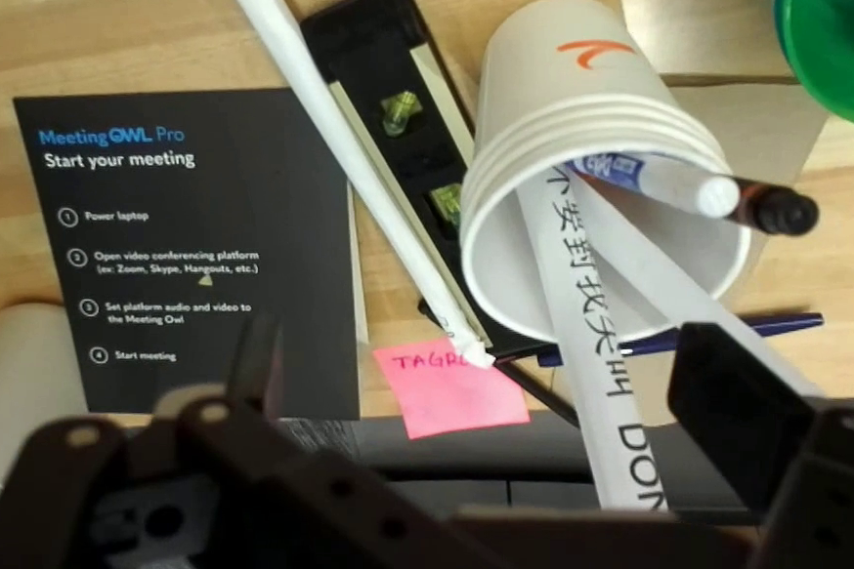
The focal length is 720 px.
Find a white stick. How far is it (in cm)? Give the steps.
Position in the image: (618, 449)
Opposite edges: (561, 352), (616, 337)
Span in pixels = sqrt((616 - 561)**2 + (352 - 337)**2) = 57 px
Real span ~ 1.6 cm
Distance = focal length * real span / span in pixels = 720 * 1.6 / 57 = 20.2 cm
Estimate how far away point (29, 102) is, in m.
0.315
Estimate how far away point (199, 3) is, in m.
0.277
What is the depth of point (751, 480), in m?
0.130
